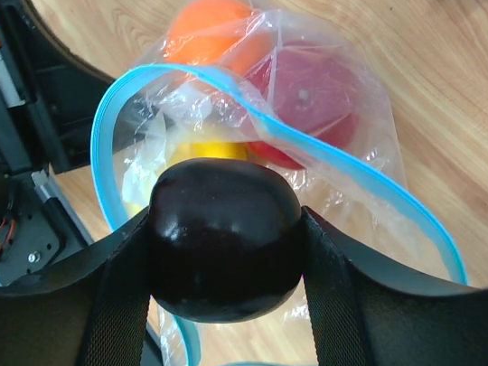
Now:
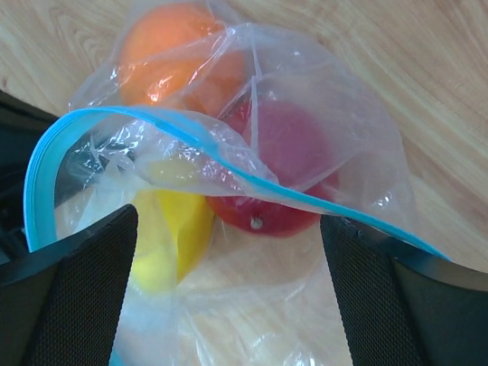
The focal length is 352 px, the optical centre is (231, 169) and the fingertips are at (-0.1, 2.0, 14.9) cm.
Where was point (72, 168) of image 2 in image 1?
[129, 116]
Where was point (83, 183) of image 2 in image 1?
[135, 129]
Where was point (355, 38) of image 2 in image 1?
[375, 42]
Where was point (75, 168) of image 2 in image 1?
[131, 116]
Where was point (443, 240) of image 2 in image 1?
[447, 226]
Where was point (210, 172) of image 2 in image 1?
[234, 119]
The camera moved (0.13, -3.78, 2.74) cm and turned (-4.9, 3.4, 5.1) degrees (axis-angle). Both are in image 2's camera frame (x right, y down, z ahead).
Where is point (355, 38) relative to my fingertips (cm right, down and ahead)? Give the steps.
Same point in image 1: (375, 42)
Lens distortion: small
Corrected for the turn = (375, 42) rotated by (4.9, -3.4, -5.1) degrees = (343, -2)
Shift in y = -2 − 38 = -40 px
Pixels from centre = -2 − 169 = -171 px
Depth = (focal length × move down − pixels from centre × move ahead) / shift = (352 × (-3.78) − (-171) × 2.74) / (-40) = (-1330.56 − (-468.54)) / (-40) = -862.02 / (-40) = 21.6 cm
Right of the camera = (x − centre x) × depth / focal length = (355 − 231) × 21.6 / 352 = 7.6 cm
Down from the camera = (y − centre y) × depth / focal length = (38 − 169) × 21.6 / 352 = -8.0 cm
Offset = (right, down, depth) − fingertips = (7.6, -8.0, 21.6) − (-0.1, 2.0, 14.9) = (7.7, -10.0, 6.7) cm
If I closed now, would that point be between the fingertips? no
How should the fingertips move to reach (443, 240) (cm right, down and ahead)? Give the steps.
Same point in image 1: (447, 226)
Lens distortion: small
Corrected for the turn = (447, 226) rotated by (4.9, -3.4, -5.1) degrees = (420, 176)
Shift in y = 176 − 240 = -64 px
Pixels from centre = 176 − 169 = 7 px
Depth = (focal length × move down − pixels from centre × move ahead) / shift = (352 × (-3.78) − 7 × 2.74) / (-64) = (-1330.56 − 19.18) / (-64) = -1349.74 / (-64) = 21.1 cm
Right of the camera ≈ 12.9 cm
Down from the camera ≈ 4.4 cm
Offset = (right, down, depth) − fingertips = (12.9, 4.4, 21.1) − (-0.1, 2.0, 14.9) = (13.0, 2.4, 6.2) cm
If I closed now, would that point be between the fingertips? no
